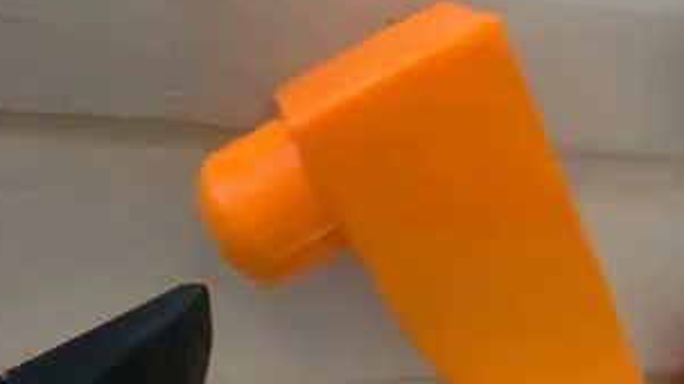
- the point at [466, 265] observed depth: 12 centimeters
- dist the point at [466, 265] to the point at [16, 37]: 9 centimeters
- measured depth of the point at [16, 37]: 13 centimeters
- the point at [445, 141] z-depth: 11 centimeters
